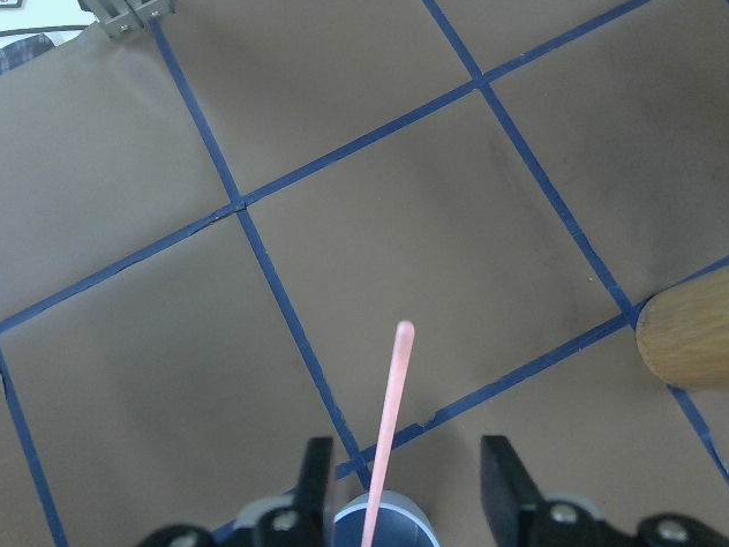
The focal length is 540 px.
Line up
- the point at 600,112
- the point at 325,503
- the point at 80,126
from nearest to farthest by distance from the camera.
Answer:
the point at 325,503 < the point at 600,112 < the point at 80,126

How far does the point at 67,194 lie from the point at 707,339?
0.518 m

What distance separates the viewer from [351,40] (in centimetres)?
49.9

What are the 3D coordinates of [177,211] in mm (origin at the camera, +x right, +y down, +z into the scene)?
(-166, -55, 476)

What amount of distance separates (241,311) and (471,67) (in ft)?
0.973

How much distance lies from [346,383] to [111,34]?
1.307 feet

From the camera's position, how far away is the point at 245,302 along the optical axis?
453mm

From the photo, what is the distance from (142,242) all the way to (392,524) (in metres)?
0.313

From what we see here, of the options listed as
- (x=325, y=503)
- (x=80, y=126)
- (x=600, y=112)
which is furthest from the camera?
(x=80, y=126)

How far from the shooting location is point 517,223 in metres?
0.449

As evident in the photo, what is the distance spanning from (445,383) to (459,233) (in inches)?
4.90

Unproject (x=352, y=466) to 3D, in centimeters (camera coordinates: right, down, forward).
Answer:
(-0.9, 15.0, 41.7)

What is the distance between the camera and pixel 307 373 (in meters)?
0.436

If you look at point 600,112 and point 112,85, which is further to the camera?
point 112,85

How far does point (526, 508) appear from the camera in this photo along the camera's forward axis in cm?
11.7

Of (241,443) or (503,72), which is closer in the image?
(241,443)

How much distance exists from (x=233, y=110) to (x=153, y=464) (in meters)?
0.313

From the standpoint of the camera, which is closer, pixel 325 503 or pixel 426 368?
pixel 325 503

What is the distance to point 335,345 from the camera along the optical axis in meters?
0.439

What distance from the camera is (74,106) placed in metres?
0.508

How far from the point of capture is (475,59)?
48.4 cm

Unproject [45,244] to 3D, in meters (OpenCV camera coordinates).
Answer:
(-0.285, -0.026, 0.480)

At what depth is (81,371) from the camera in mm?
452
